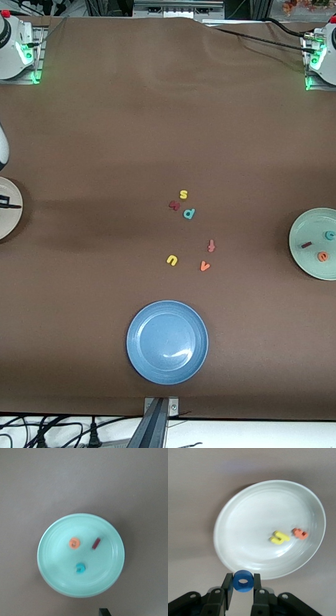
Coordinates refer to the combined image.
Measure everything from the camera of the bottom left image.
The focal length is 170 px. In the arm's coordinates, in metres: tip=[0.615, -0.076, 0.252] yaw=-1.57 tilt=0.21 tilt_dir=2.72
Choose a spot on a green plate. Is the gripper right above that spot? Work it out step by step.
Green plate: pixel (111, 572)
Where the gripper would land: (64, 545)
Gap right in the image: about 0.110 m
Gap up in the image: about -0.063 m
Image right, in the arm's axes = (cos(yaw), sin(yaw)) = (cos(-1.57), sin(-1.57)) = (0.001, -1.000)
Image up, in the arm's axes = (-sin(yaw), cos(yaw)) = (1.000, 0.001)
Move = gap right * image right + gap up * image up = 0.110 * (0.001, -1.000) + (-0.063) * (1.000, 0.001) = (-0.063, -0.110) m
Goal = tip + move = (0.615, -0.076) + (-0.063, -0.110) = (0.552, -0.186) m
Length of the move = sqrt((-0.063)^2 + (-0.110)^2) = 0.127 m
Lined up (within 0.02 m)? 0.127 >= 0.02, so no
